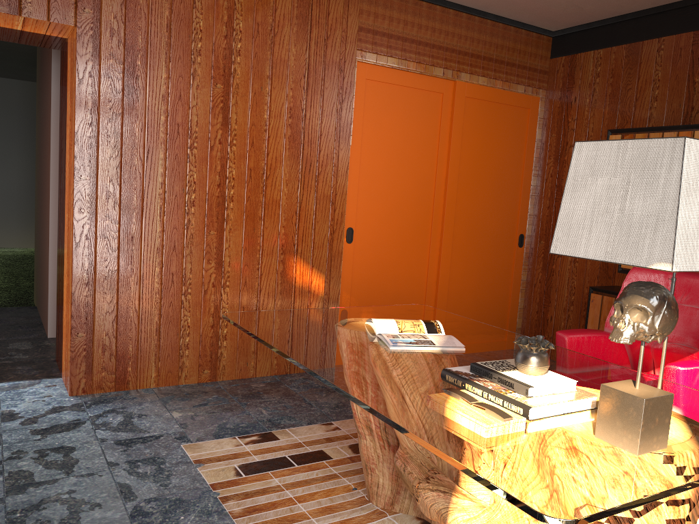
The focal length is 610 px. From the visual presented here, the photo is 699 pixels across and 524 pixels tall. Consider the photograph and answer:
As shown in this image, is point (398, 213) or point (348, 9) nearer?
point (348, 9)

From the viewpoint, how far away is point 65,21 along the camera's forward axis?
3.05 metres

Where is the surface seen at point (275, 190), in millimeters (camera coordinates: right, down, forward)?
(-459, -443, 3755)

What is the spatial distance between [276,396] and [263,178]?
51.7 inches

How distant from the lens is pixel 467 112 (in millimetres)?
4481

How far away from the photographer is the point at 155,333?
349 centimetres

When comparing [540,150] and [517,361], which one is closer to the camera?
[517,361]

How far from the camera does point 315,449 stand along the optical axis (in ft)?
9.30

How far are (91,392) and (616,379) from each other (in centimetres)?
269

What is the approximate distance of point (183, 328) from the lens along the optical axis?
3574mm

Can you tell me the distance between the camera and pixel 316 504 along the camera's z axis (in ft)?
7.68

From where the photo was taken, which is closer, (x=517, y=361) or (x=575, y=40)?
(x=517, y=361)

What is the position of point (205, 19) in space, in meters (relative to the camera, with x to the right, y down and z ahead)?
(-0.81, -1.36, 3.40)

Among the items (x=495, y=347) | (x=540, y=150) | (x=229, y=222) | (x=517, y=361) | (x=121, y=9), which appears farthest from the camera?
(x=540, y=150)

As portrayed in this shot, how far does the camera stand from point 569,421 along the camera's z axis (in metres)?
1.63

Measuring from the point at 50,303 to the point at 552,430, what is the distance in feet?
12.9

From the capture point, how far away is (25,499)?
2.23 m

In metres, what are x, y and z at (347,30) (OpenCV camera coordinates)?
(-0.01, -1.48, 3.86)

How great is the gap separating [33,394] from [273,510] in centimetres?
177

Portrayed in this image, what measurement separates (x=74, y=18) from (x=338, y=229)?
1923 millimetres

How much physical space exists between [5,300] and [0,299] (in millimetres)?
84

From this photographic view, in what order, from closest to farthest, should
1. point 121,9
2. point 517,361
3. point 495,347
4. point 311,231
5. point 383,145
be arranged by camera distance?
point 517,361 → point 495,347 → point 121,9 → point 311,231 → point 383,145

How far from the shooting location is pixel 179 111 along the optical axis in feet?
11.1
